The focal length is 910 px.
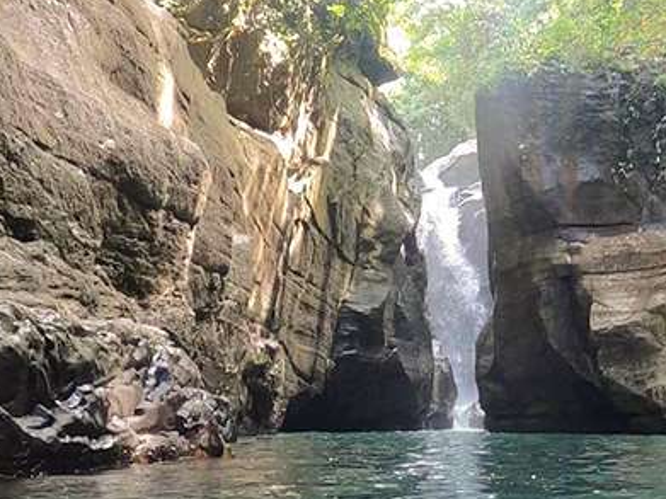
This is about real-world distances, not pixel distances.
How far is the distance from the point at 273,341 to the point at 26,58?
9.87m

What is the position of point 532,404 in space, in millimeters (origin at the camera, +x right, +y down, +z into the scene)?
(4279, 3316, 19113)

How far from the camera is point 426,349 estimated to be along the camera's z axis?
2488 centimetres

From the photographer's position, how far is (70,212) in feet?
26.1

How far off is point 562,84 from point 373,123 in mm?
5356

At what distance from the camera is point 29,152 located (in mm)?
7617

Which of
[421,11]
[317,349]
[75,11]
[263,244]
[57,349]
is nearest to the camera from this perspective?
[57,349]

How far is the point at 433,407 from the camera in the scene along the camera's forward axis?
26975 millimetres

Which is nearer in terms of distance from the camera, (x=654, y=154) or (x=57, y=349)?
(x=57, y=349)

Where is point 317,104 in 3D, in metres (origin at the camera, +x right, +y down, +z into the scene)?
(-0.27, -3.00, 18.97)

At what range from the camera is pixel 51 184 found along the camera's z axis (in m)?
7.78

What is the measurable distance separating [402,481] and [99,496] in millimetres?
2000

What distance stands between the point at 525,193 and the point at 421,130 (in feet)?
76.5

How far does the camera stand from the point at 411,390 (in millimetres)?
23393

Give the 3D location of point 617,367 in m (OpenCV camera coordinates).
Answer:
(4.88, 2.02, 15.12)

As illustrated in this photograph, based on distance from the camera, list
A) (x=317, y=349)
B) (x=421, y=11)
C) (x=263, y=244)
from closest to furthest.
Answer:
(x=263, y=244)
(x=317, y=349)
(x=421, y=11)

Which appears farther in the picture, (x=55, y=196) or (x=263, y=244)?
(x=263, y=244)

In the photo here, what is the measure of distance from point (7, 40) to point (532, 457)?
19.3 feet

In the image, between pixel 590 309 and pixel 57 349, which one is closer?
pixel 57 349

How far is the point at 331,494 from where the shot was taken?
5.20m

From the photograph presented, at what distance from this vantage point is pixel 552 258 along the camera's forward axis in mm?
17446

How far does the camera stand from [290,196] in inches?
694

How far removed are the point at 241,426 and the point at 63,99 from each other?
8596mm
